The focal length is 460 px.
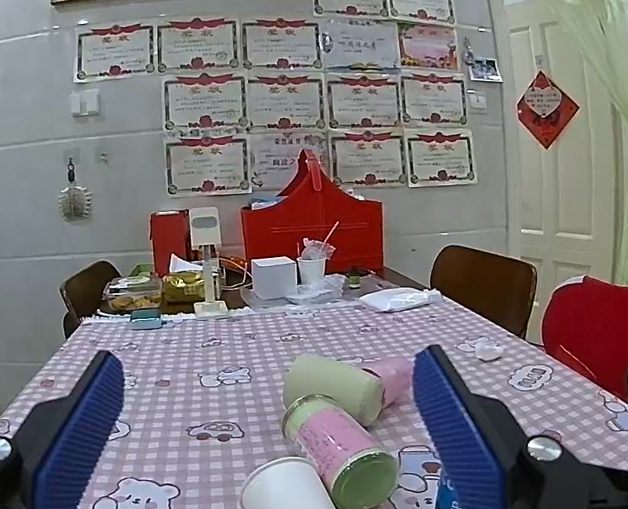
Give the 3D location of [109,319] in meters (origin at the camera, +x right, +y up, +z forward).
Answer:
(-0.446, -0.147, 0.946)

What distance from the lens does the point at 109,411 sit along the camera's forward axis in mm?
100

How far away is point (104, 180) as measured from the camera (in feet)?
4.573

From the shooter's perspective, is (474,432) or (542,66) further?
(542,66)

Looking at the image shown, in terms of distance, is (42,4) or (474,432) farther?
(42,4)

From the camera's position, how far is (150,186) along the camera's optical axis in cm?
143.0

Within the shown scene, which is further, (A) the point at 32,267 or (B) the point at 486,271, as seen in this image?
(A) the point at 32,267

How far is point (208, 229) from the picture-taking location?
98.9cm

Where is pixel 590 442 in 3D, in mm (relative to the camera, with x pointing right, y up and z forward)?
(323, -217, 435)

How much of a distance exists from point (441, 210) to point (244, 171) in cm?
71.9

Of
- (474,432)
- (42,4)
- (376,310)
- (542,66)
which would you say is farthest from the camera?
(542,66)

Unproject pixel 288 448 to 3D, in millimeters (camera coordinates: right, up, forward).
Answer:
(-25, -219, 492)

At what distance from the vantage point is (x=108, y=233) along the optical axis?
1.423 m

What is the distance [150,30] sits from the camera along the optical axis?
1349mm

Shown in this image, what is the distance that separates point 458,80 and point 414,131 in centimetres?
28.1

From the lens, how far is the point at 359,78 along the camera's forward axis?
4.979 ft

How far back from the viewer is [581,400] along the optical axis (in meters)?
0.530

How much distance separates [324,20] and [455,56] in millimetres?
514

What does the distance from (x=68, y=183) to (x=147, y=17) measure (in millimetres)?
622

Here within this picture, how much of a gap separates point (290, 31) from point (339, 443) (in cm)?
140.3

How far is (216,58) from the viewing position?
1.410 m

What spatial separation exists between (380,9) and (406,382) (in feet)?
4.555

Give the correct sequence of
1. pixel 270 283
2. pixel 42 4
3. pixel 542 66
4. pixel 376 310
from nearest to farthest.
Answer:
1. pixel 376 310
2. pixel 270 283
3. pixel 42 4
4. pixel 542 66
